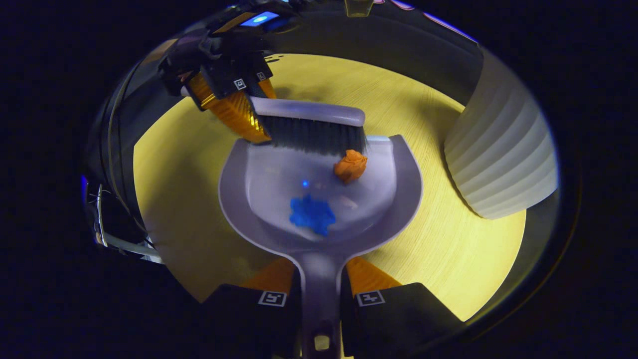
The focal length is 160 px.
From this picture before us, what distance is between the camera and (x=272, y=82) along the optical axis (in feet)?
1.011

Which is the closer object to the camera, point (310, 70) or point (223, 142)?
point (223, 142)

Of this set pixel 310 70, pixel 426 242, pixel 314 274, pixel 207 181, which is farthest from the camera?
pixel 310 70

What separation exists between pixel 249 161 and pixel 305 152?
0.230ft

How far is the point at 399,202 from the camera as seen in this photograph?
139mm

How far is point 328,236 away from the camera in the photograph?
14.3 centimetres

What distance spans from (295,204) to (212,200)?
129mm

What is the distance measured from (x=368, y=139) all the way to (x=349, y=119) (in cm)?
4.7

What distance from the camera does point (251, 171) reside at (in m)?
0.175

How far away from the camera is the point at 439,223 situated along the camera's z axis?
0.490 feet

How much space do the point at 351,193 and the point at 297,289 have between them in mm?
113

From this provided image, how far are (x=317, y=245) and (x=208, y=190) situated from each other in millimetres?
181

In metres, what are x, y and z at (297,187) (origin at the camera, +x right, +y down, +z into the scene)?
(-0.023, 0.004, 0.165)

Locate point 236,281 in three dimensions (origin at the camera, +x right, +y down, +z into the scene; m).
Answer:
(-0.100, 0.134, 0.137)

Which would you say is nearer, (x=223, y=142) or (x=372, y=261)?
(x=372, y=261)

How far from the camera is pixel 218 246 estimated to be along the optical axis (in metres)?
0.157

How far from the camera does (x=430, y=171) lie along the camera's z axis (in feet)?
0.597

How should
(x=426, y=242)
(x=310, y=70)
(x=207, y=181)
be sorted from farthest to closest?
(x=310, y=70), (x=207, y=181), (x=426, y=242)

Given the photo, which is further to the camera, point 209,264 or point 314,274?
point 209,264

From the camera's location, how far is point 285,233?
0.145 m

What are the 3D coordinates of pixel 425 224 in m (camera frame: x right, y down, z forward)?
(0.124, 0.055, 0.151)

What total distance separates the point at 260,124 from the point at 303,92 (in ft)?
0.621

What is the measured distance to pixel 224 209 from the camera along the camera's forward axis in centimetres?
12.2
